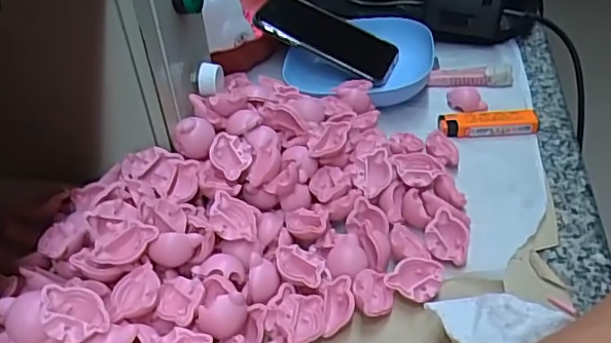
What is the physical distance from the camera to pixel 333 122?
1.431 feet

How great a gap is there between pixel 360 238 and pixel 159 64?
0.581 feet

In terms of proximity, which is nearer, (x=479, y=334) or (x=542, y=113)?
(x=479, y=334)

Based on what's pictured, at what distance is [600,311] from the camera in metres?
0.298

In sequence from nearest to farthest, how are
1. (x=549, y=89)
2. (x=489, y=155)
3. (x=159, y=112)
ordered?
1. (x=159, y=112)
2. (x=489, y=155)
3. (x=549, y=89)

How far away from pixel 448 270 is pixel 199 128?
0.193 m

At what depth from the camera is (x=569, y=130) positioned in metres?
0.495

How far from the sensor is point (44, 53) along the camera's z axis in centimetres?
44.4

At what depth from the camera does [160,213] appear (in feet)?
1.160

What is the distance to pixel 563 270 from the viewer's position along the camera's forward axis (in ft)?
1.256

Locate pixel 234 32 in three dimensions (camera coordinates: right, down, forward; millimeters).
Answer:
(-73, -142, 597)

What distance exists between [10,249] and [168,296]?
4.74 inches

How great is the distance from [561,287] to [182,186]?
25.5cm

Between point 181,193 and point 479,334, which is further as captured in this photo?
point 181,193

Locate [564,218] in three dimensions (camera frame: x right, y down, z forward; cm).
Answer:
(18.5, 3.3, 41.7)

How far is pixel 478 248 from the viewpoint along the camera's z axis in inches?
15.61

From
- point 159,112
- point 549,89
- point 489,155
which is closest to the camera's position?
point 159,112

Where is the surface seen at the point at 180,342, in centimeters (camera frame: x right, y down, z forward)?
(-6.5, 8.9, 30.4)

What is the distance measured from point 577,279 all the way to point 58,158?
0.393 meters

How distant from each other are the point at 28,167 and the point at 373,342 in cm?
31.0

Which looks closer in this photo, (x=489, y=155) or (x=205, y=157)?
(x=205, y=157)

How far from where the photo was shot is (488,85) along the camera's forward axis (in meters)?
0.547

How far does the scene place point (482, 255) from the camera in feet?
1.291
